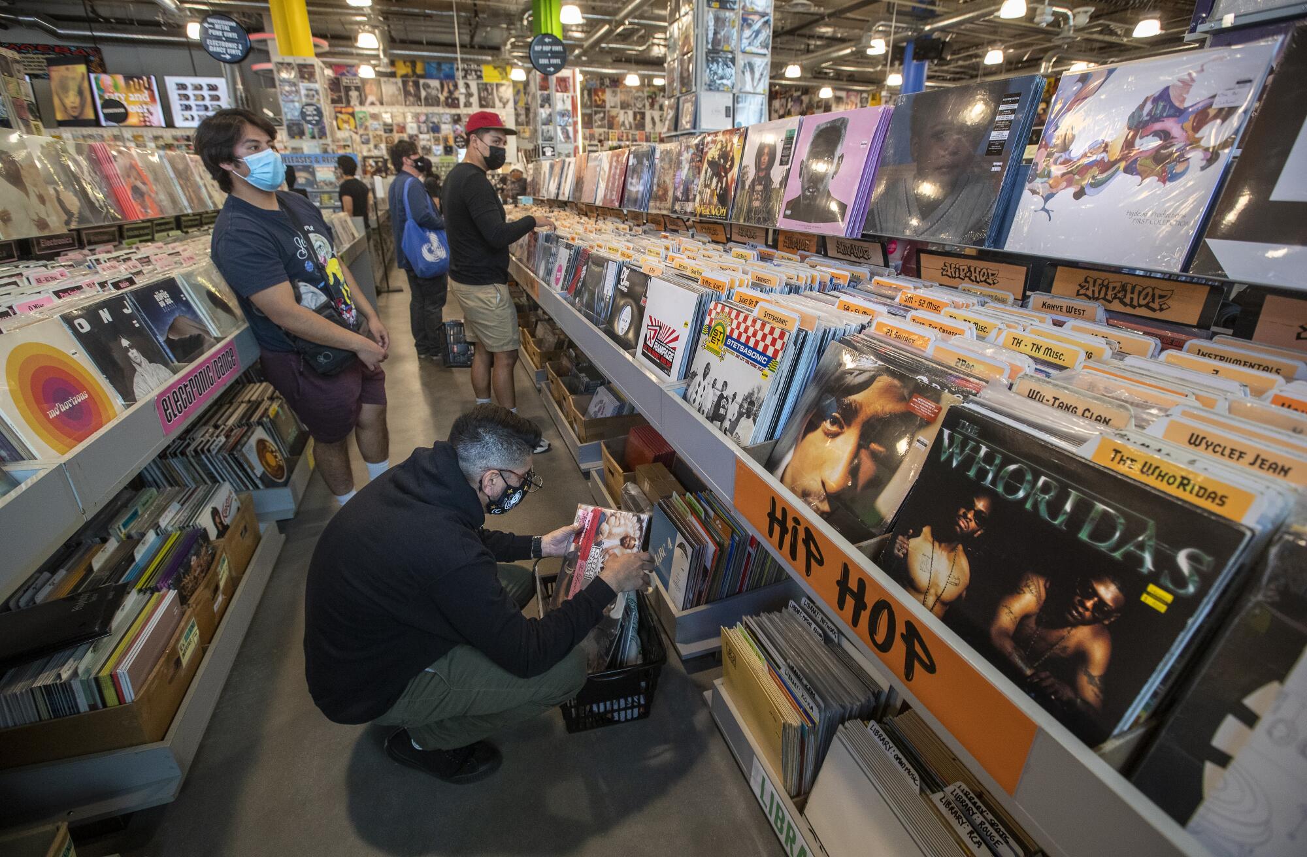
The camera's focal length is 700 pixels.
**Question:** Of the black sneaker near (446, 759) and the blue drawstring backpack, which lies nearer to the camera?
**Answer:** black sneaker

**Question:** which of the spot at pixel (1008, 533) and the spot at pixel (11, 481) does the camera see from farther away
**Answer:** spot at pixel (11, 481)

**Question:** What is the depth value of the spot at pixel (473, 582), in m? Digits only.
**Answer:** 1.29

